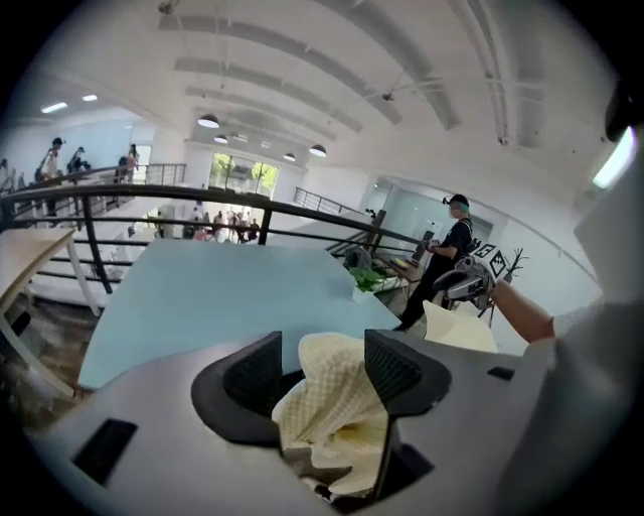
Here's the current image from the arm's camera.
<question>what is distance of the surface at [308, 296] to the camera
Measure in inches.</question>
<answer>Close to 26.3 in.</answer>
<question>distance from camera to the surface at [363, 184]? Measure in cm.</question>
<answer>Maybe 440.9 cm.</answer>
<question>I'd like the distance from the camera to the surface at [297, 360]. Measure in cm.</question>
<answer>Its depth is about 38.7 cm.</answer>
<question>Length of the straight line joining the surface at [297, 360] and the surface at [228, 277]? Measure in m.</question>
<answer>It comes to 0.450 m.</answer>
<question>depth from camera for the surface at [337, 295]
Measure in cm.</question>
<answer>The camera is 74.3 cm from the surface at [337, 295].</answer>
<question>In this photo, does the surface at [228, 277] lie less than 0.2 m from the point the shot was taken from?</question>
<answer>No.</answer>
